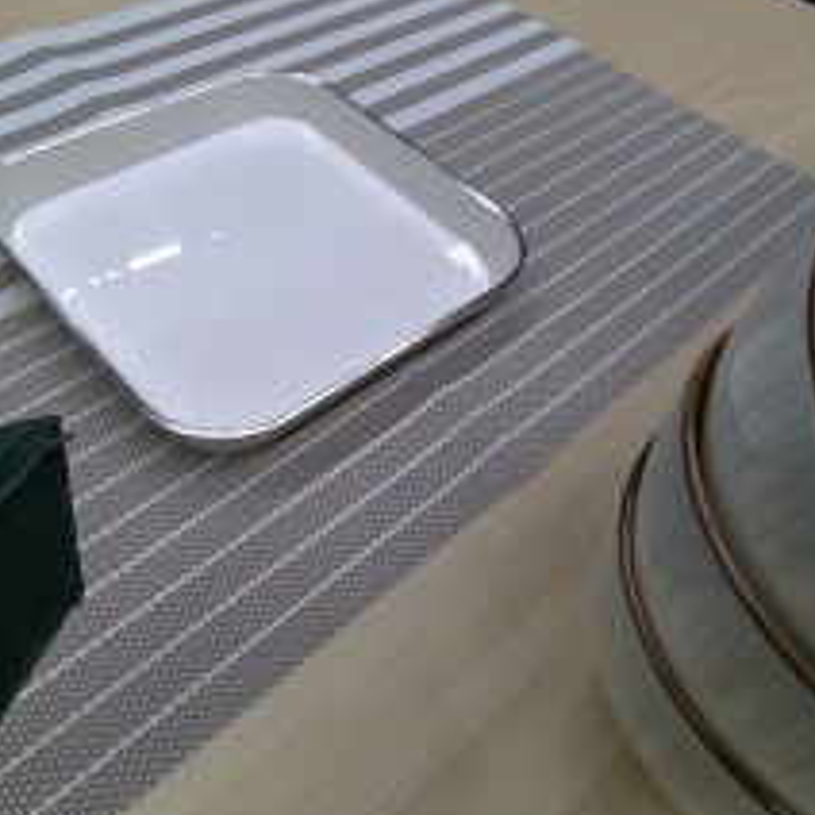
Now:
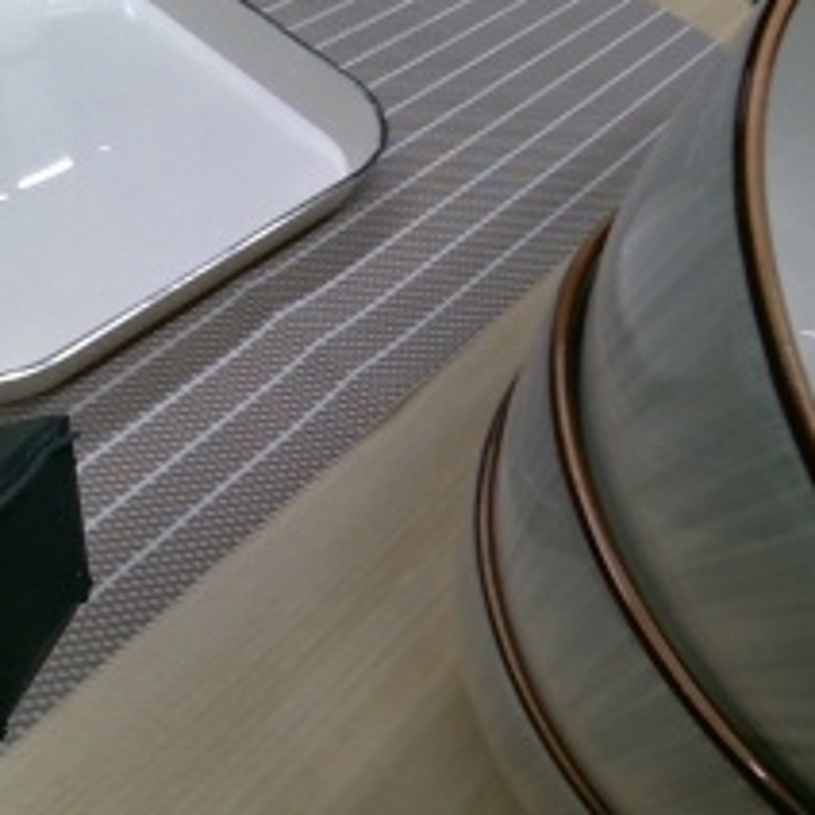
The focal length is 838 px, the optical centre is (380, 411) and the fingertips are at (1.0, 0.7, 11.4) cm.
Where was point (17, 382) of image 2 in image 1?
[243, 438]
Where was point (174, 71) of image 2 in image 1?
[349, 193]
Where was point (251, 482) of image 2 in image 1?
[420, 524]
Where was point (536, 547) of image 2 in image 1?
[672, 556]
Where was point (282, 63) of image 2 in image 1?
[434, 188]
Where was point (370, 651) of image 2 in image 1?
[517, 658]
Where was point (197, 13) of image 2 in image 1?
[366, 147]
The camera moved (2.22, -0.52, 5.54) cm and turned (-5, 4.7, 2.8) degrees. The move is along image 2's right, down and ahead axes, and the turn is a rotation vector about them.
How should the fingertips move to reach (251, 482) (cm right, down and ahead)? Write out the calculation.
Same point in image 1: (420, 524)
Lens distortion: small
Corrected for the turn = (420, 524) rotated by (5, -4.7, -2.8) degrees = (355, 450)
Shift in x = 355 - 251 = 104 px
Pixels from centre = 355 - 380 = -25 px
Depth = (focal length * move right - pixels from centre * move ahead) / shift = (838 * 2.22 - (-25) * 5.54) / 104 = (1860.36 - (-138.5)) / 104 = 1998.86 / 104 = 19.2 cm
Right of the camera = (x - centre x) * depth / focal length = (251 - 380) * 19.2 / 838 = -3.0 cm
Down from the camera = (y - centre y) * depth / focal length = (482 - 411) * 19.2 / 838 = 1.6 cm
Offset = (right, down, depth) - fingertips = (-3.0, 1.6, 19.2) - (1.0, 0.7, 11.4) = (-4.0, 0.9, 7.8) cm
Would the fingertips close on that exact spot? no
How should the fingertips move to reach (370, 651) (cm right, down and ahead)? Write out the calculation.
Same point in image 1: (517, 658)
Lens distortion: small
Corrected for the turn = (517, 658) rotated by (5, -4.7, -2.8) degrees = (455, 573)
Shift in x = 455 - 370 = 85 px
Pixels from centre = 455 - 380 = 75 px
Depth = (focal length * move right - pixels from centre * move ahead) / shift = (838 * 2.22 - 75 * 5.54) / 85 = (1860.36 - 415.5) / 85 = 1444.86 / 85 = 17.0 cm
Right of the camera = (x - centre x) * depth / focal length = (370 - 380) * 17.0 / 838 = -0.2 cm
Down from the camera = (y - centre y) * depth / focal length = (651 - 411) * 17.0 / 838 = 4.9 cm
Offset = (right, down, depth) - fingertips = (-0.2, 4.9, 17.0) - (1.0, 0.7, 11.4) = (-1.2, 4.2, 5.6) cm
Would the fingertips close on that exact spot? no
